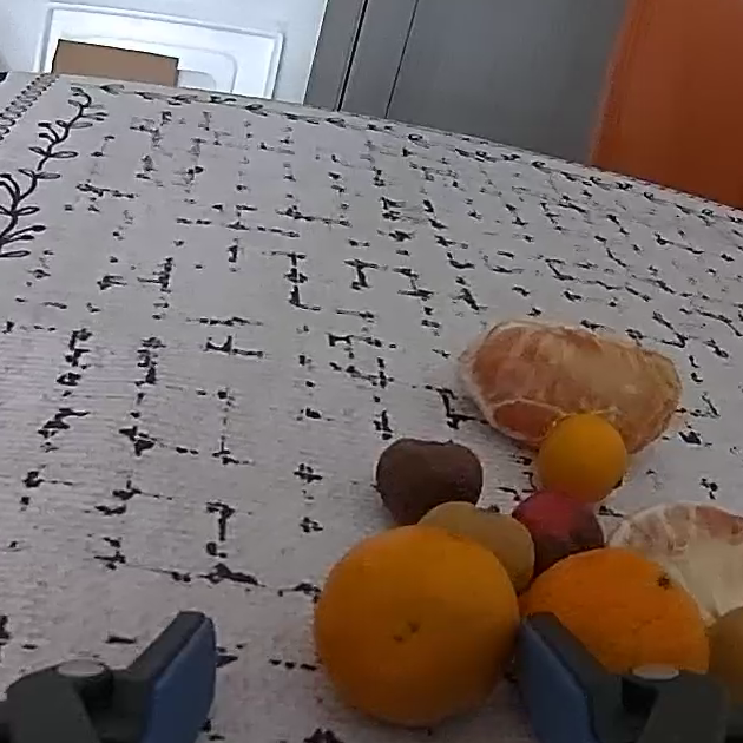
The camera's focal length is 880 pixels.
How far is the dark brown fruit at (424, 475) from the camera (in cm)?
22.0
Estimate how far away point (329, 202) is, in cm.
37.3
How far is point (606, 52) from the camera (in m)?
1.64
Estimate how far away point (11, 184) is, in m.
0.32
